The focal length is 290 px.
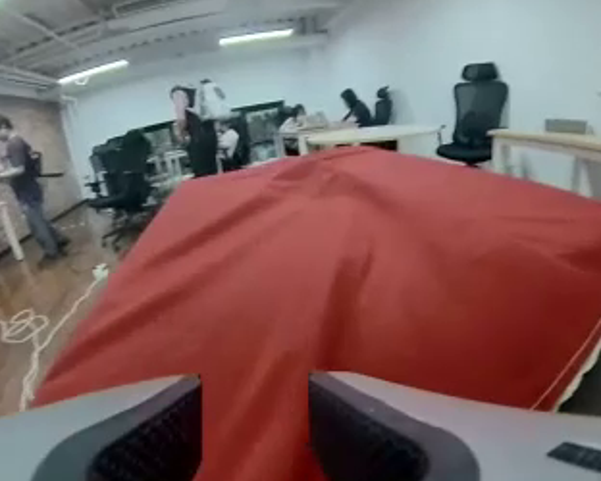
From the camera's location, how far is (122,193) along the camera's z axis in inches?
110.56

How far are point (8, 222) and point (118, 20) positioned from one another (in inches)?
118.36

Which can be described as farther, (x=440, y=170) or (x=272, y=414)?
(x=440, y=170)

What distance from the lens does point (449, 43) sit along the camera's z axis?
94.52 inches

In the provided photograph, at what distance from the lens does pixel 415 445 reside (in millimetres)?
67

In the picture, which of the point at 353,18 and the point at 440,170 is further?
the point at 353,18

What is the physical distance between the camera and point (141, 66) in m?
4.35

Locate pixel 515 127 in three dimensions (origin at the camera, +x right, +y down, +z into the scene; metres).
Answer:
(1.829, -0.919, 2.113)

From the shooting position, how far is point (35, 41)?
266.1 cm

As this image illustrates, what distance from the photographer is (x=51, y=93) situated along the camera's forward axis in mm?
3943

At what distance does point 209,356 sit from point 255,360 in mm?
43

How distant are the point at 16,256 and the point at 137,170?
6.924 ft

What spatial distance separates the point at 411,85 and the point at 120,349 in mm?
3844

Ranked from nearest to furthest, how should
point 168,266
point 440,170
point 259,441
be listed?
point 259,441
point 168,266
point 440,170

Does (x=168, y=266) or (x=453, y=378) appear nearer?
(x=453, y=378)

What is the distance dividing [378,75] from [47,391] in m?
4.50

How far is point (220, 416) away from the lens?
0.624 ft

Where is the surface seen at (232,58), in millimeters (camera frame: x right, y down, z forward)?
(-1203, -3388, 4741)

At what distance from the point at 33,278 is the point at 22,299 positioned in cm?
49.1

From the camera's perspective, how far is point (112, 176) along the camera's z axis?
9.909ft

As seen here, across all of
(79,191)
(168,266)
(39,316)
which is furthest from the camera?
(79,191)

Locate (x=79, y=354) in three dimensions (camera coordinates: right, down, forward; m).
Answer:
(-0.221, 0.121, 0.238)

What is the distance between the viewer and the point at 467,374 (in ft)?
0.69
